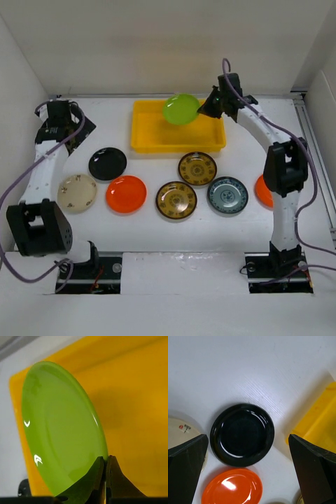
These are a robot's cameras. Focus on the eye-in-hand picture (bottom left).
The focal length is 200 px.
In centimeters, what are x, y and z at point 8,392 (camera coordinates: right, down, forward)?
(-18.2, -6.7, 51.9)

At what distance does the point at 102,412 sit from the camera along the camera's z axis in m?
0.310

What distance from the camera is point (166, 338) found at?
8.85 inches

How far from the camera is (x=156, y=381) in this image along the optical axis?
242 millimetres

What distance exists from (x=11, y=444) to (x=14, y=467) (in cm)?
6.5

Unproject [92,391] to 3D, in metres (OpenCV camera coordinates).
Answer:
(0.015, -0.045, 0.318)

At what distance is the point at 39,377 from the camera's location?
0.202 m

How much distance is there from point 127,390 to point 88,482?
204 millimetres

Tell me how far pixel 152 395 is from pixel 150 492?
13.8 centimetres

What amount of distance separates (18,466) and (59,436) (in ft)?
1.239

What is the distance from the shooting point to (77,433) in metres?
0.179

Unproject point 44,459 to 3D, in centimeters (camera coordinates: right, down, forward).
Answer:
(-4.5, 4.5, 23.3)

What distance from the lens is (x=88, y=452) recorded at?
170 mm

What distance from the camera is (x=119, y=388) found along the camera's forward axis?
282 mm

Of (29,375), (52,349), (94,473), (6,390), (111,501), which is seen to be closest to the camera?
(111,501)

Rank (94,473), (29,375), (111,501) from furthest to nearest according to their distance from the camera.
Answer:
(29,375)
(94,473)
(111,501)

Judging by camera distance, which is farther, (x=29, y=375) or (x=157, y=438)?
(x=157, y=438)

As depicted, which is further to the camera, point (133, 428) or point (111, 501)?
point (133, 428)

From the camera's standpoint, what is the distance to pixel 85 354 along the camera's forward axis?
266 mm

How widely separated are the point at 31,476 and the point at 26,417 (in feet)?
0.575

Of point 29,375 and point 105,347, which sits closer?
point 29,375

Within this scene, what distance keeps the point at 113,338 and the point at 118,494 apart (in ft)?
0.641

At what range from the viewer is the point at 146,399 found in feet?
0.832
